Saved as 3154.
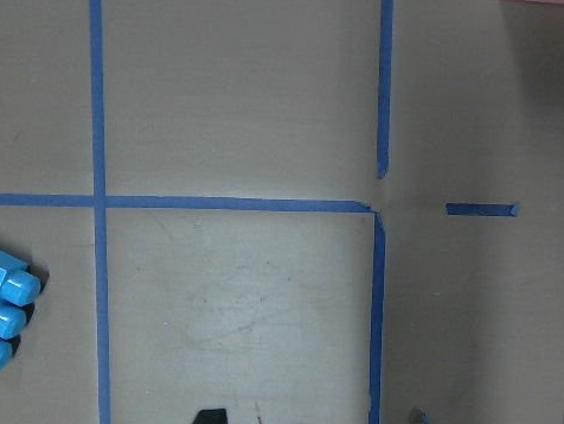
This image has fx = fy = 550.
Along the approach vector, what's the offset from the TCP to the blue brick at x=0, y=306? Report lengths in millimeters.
Close to 291 mm.
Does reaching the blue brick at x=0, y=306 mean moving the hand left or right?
left
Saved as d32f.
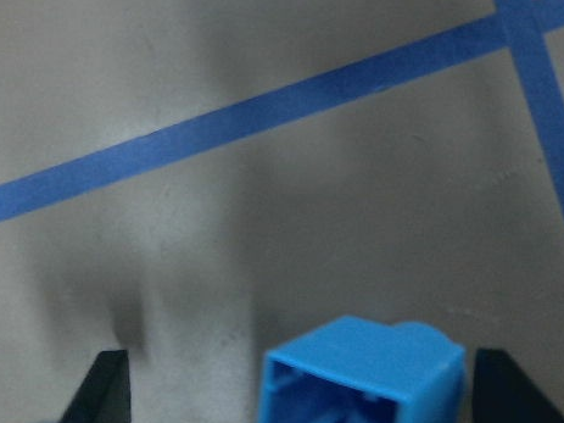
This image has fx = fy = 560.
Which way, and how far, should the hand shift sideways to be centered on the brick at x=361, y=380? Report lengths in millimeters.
Roughly 11 mm right.
